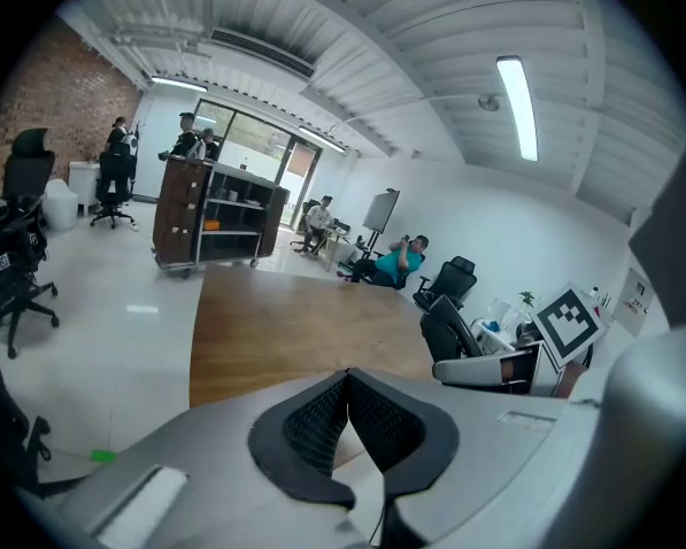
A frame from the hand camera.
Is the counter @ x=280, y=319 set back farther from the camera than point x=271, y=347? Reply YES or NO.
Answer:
YES
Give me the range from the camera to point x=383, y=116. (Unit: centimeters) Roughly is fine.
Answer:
214
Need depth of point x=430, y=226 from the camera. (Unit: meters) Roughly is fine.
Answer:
2.47
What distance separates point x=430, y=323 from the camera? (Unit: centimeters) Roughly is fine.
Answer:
21
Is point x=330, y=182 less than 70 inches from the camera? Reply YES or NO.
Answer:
NO
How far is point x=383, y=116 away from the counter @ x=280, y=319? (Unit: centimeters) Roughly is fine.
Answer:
324
